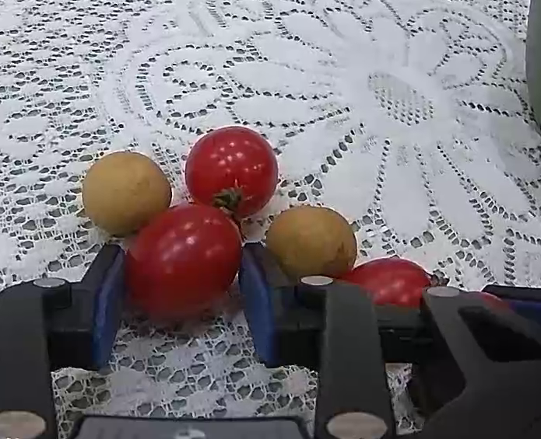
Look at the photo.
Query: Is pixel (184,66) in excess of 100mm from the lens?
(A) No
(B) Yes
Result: B
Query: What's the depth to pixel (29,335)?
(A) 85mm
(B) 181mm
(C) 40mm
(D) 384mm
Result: A
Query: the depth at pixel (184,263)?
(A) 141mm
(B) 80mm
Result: A
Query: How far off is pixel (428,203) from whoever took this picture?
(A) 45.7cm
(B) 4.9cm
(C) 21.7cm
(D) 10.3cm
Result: C
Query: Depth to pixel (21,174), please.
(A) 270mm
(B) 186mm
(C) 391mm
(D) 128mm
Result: B
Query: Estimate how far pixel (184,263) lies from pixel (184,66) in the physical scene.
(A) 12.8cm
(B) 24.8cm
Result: A
